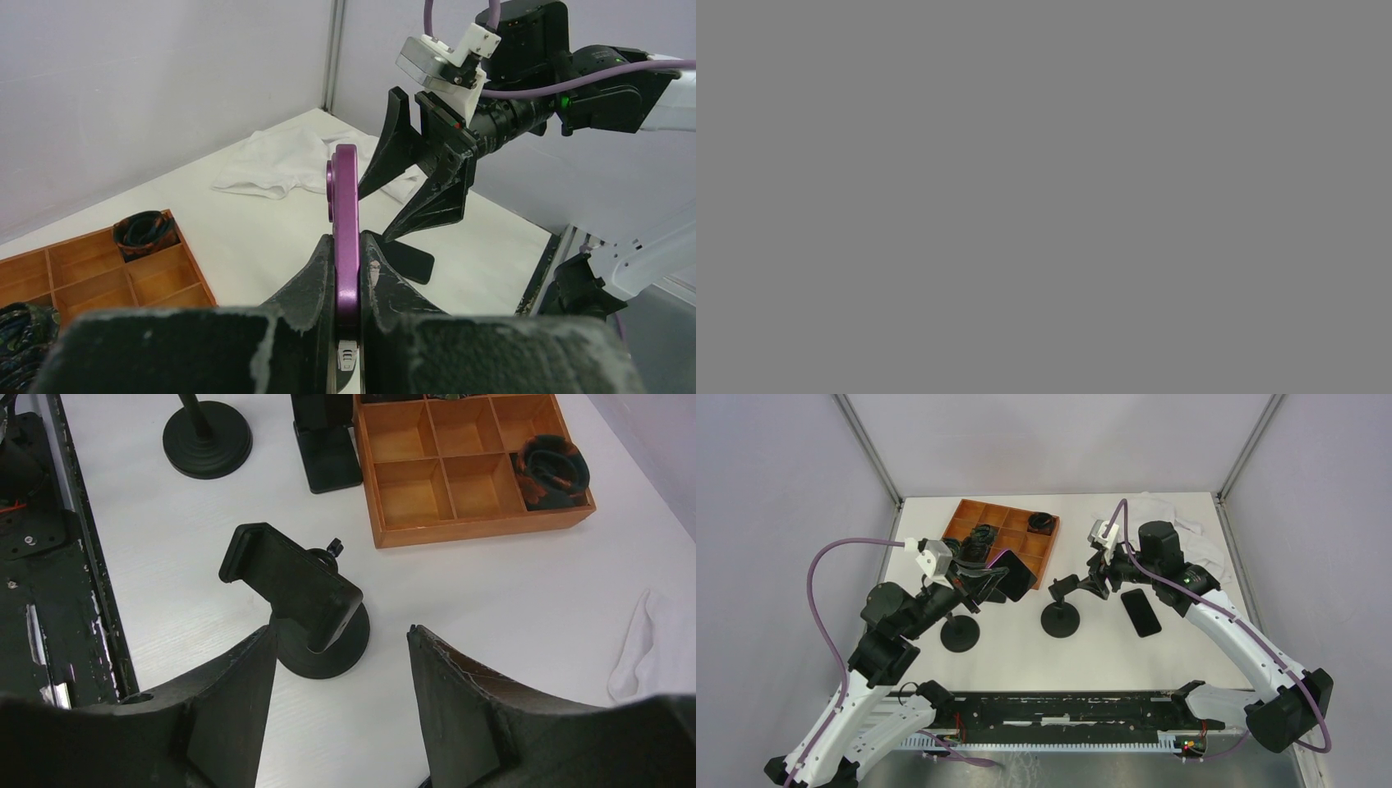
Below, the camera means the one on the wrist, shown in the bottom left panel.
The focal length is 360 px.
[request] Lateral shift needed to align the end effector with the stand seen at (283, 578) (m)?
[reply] 0.032m to the left or so.
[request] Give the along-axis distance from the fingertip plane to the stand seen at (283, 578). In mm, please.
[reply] The stand seen at (283, 578) is 44mm ahead.
